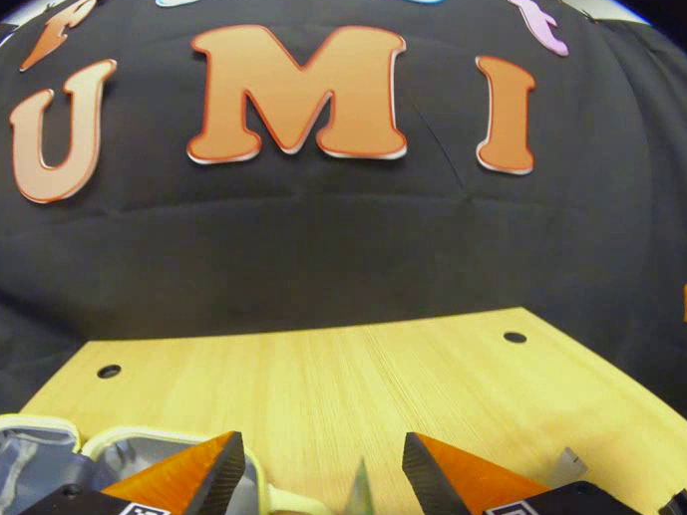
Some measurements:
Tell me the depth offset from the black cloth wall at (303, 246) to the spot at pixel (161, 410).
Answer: -0.201 m
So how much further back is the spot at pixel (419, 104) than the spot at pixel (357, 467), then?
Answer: 0.216 m
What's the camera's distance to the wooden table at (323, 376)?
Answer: 0.503 m
